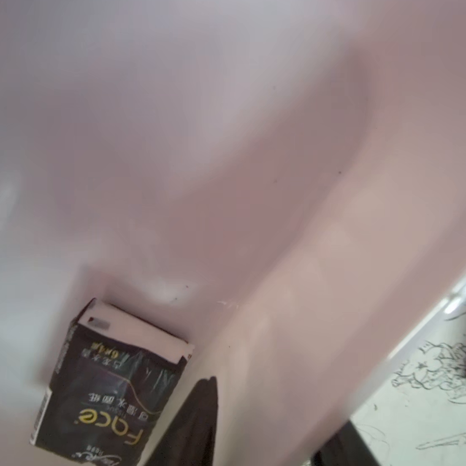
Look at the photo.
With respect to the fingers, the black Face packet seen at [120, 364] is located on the left.
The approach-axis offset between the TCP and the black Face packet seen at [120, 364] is 0.6 in.
